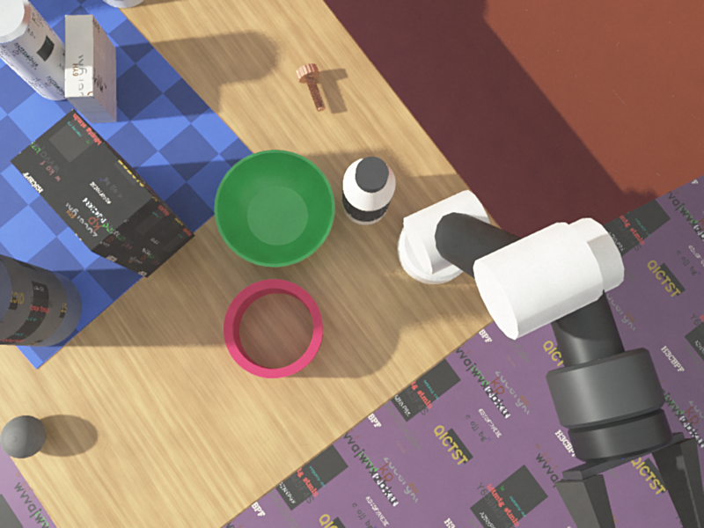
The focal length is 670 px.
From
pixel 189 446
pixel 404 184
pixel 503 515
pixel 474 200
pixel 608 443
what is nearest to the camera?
pixel 608 443

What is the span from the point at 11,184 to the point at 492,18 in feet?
2.011

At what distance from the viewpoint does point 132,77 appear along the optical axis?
2.315 feet

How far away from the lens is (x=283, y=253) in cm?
67.0

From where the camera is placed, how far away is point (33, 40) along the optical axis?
1.933 ft

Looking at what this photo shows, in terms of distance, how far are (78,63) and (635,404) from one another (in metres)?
0.563

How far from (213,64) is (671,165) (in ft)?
1.688

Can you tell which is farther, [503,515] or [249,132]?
[503,515]

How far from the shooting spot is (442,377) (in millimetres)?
1459

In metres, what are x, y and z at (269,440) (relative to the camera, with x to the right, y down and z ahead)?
(-0.081, 0.174, 0.658)

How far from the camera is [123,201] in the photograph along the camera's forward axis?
521mm

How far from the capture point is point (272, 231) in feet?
2.240

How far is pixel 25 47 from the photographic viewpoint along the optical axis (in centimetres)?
58.8

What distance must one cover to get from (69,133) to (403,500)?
1129mm

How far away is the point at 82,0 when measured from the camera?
71.6 cm

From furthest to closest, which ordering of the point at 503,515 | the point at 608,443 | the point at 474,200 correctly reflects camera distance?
the point at 503,515 > the point at 474,200 > the point at 608,443

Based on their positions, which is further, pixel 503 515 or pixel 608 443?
pixel 503 515

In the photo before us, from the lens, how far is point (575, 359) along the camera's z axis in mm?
475

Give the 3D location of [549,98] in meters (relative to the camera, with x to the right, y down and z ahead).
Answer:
(0.259, -0.217, 0.871)

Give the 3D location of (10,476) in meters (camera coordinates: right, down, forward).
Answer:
(-0.718, 0.446, 1.398)

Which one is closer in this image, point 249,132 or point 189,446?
point 189,446

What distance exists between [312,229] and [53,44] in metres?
0.299

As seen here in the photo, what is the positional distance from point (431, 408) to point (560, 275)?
1082 mm
